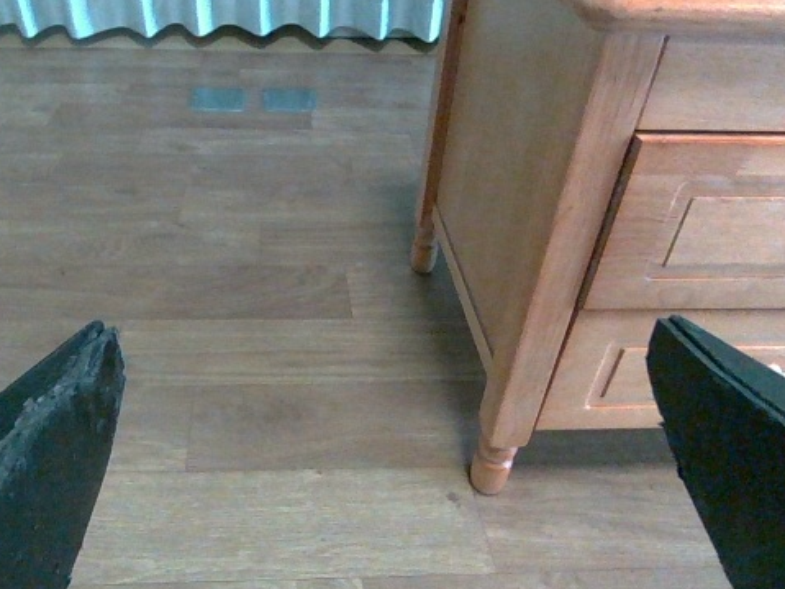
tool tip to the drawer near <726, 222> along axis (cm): 30.3
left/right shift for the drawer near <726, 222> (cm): right 27.2
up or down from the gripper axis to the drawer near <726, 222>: down
